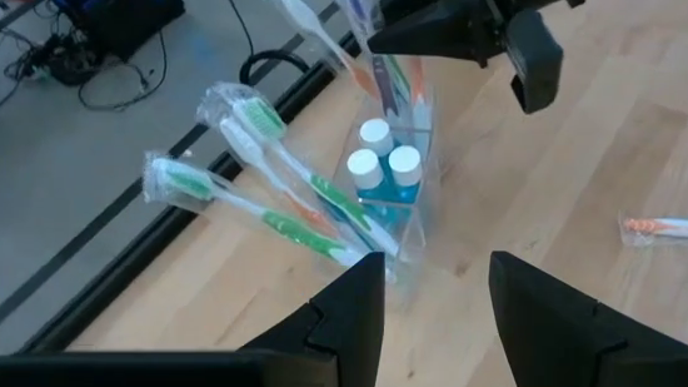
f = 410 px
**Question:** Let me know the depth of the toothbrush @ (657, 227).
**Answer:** Approximately 324 millimetres

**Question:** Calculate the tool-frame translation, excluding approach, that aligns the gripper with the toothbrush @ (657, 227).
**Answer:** 198 millimetres right, 80 millimetres down

